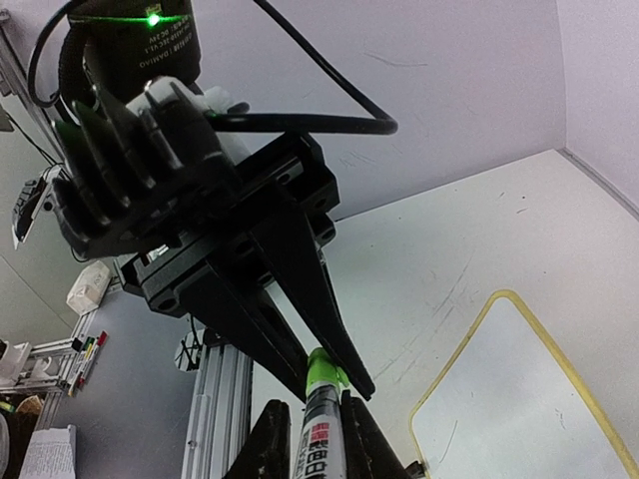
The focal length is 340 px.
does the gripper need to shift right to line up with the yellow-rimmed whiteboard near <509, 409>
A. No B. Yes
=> B
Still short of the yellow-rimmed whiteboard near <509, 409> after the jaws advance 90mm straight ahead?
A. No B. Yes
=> A
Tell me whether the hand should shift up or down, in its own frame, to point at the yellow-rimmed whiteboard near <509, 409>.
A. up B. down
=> B
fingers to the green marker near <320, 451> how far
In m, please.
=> 0.028m
